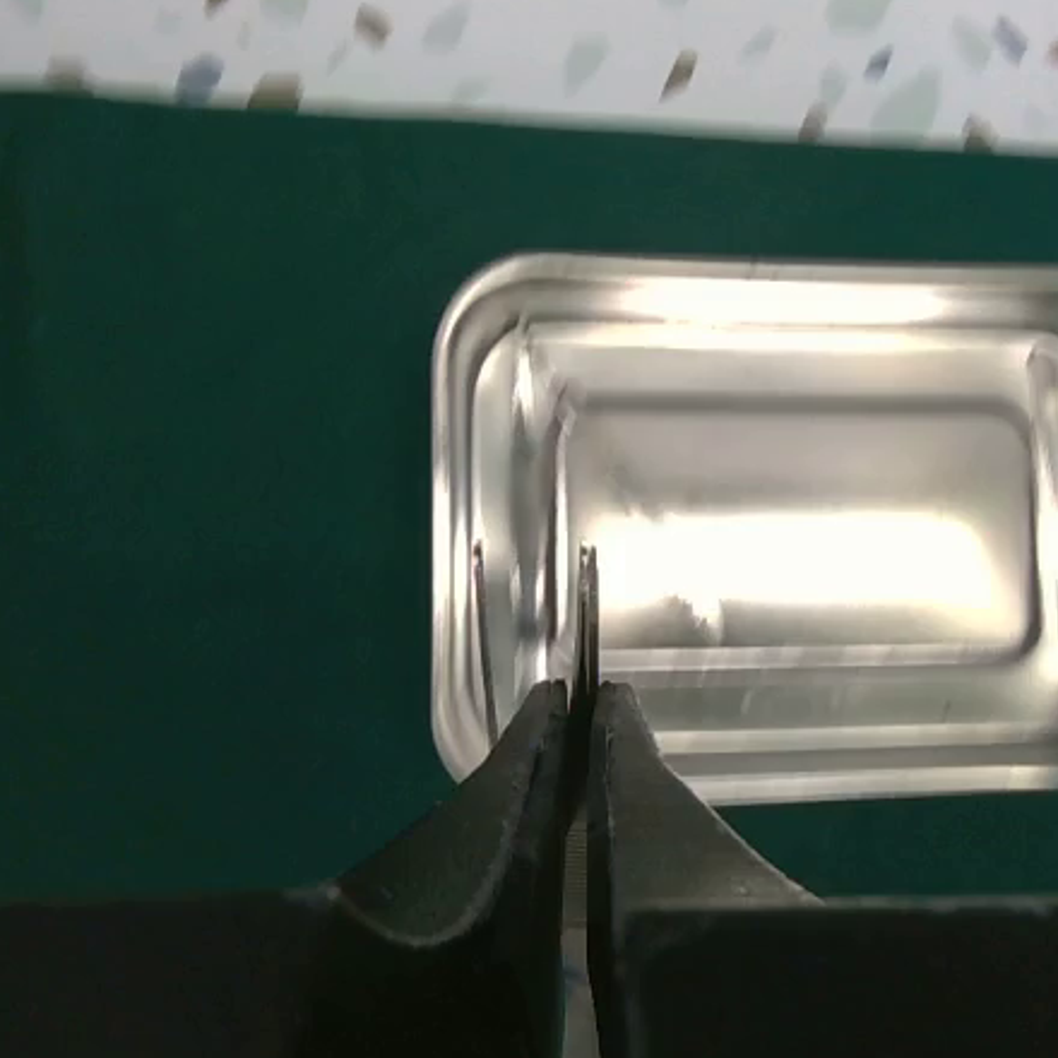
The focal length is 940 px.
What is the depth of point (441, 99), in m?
0.33
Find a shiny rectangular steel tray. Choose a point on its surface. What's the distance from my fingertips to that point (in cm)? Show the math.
Where the fingertips would meet: at (588, 694), depth ~ 14.8 cm
Shiny rectangular steel tray: at (883, 501), depth ~ 32.9 cm
Ahead = object depth - fingertip depth = 32.9 - 14.8 = 18.1 cm
Right of the fingertips ~ 9.3 cm
Down from the fingertips ~ -3.8 cm
Distance = sqrt(ahead**2 + right**2 + down**2) = sqrt(18.1**2 + 9.3**2 + (-3.8)**2) = 20.7 cm
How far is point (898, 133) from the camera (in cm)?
34.1
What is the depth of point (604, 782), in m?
0.10
